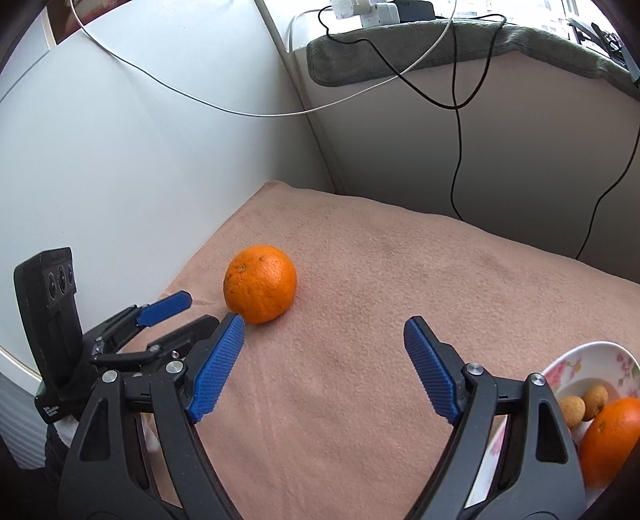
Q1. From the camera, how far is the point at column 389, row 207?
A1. approx. 10.5 inches

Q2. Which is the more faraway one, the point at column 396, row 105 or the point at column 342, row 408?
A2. the point at column 396, row 105

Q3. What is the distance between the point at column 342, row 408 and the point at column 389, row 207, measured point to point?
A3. approx. 8.2 inches

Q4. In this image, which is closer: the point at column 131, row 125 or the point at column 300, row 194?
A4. the point at column 131, row 125

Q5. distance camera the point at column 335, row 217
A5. approx. 11.2 inches

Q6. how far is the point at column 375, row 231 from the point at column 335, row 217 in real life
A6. approx. 2.2 inches

